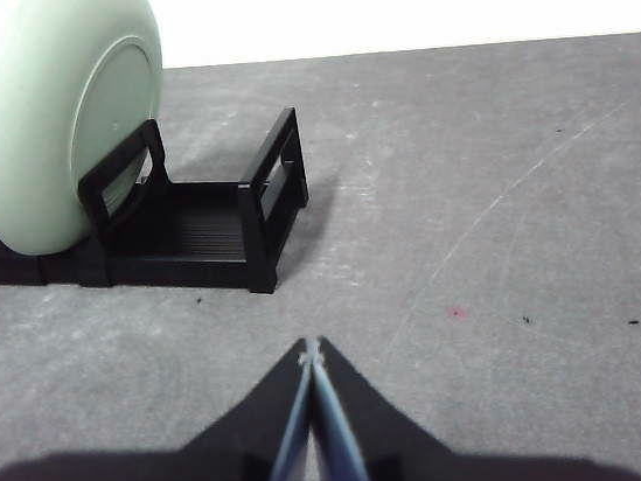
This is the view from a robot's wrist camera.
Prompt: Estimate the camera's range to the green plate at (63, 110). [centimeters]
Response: The camera is separated from the green plate at (63, 110) by 28.2 cm.

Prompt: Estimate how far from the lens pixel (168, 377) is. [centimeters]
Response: Relative to the camera, pixel (168, 377) sits at a depth of 28.2 cm.

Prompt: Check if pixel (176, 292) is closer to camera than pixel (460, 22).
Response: yes

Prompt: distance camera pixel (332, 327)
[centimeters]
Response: Pixel (332, 327) sits 30.0 cm from the camera.

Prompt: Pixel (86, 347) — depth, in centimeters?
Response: Judging by eye, pixel (86, 347) is 31.0 cm from the camera.

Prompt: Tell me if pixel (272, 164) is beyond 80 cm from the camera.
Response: no

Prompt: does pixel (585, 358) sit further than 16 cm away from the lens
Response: yes

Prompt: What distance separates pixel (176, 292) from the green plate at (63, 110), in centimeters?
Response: Pixel (176, 292) and the green plate at (63, 110) sit about 12.8 cm from each other.

